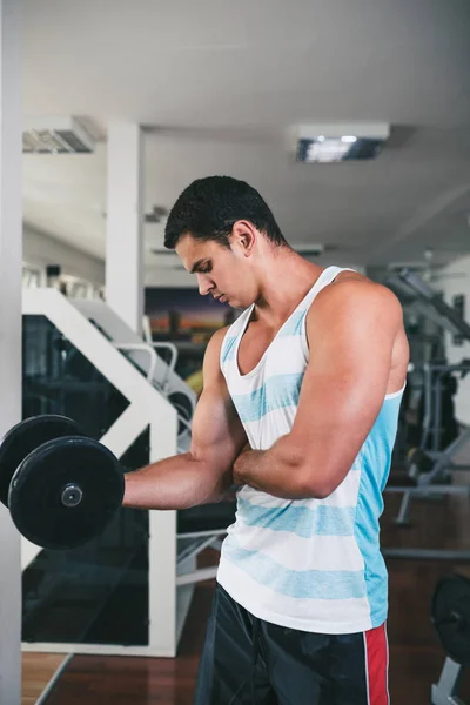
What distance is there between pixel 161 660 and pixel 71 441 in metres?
1.62

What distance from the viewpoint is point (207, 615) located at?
8.27ft

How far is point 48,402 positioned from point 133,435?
31cm

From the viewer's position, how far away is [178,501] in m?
1.09

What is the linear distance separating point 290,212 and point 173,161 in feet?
6.91

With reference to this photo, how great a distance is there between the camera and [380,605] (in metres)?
0.93

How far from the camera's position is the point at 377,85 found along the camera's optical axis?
2.92m

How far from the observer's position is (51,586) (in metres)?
2.20

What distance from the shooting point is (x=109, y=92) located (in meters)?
3.03

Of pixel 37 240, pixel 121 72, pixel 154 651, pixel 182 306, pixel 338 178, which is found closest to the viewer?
pixel 154 651

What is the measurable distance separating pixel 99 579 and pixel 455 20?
7.72ft

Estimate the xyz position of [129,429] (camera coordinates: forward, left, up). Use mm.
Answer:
(2162, 354, -259)

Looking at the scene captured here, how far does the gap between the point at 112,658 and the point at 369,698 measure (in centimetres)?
152

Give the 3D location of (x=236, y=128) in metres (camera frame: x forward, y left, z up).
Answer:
(3.62, -0.01, 1.26)

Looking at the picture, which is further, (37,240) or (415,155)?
(37,240)

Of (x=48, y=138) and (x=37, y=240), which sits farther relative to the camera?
(x=37, y=240)

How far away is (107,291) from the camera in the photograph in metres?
3.50

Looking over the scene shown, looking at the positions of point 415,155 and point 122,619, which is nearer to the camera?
point 122,619

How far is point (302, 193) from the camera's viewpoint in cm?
539

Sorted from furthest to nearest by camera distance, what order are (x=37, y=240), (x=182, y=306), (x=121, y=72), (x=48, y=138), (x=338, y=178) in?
(x=182, y=306)
(x=37, y=240)
(x=338, y=178)
(x=48, y=138)
(x=121, y=72)

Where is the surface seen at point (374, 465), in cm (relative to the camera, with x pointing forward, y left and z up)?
(92, -20, -16)

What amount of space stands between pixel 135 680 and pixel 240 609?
1257 millimetres

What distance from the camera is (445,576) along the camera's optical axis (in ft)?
6.19
